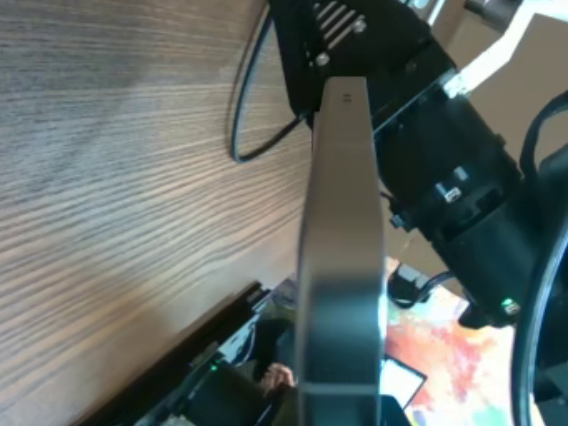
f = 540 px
The estimated depth of point (447, 348) from the camera is 2.558 m.
Point (328, 24) lies at roughly 0.226 m from the camera.
Point (412, 120) is at a depth of 0.224 m.
In camera coordinates, point (4, 410) has a depth of 0.291 m.
Depth comparison of point (477, 350) and point (74, 172): the farther is point (477, 350).
Point (42, 178) appears at a camera distance of 0.215 m.
Taking depth into account, point (4, 410) and point (477, 350) are 2.517 m apart.
The Euclidean distance from point (328, 24) to point (447, 348) measures 2.569 m.
